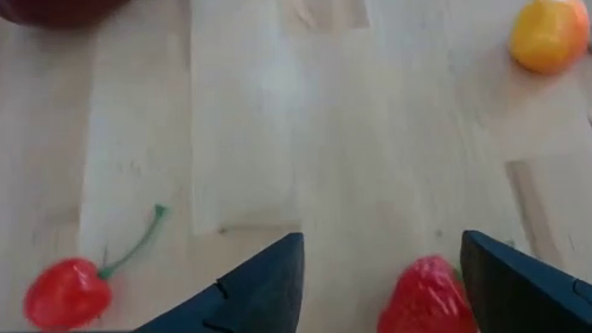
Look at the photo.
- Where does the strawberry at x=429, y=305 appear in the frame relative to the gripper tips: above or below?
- Below
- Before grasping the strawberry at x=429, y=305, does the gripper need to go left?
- Nope
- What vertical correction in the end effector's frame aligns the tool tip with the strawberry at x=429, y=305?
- 2.2 cm down
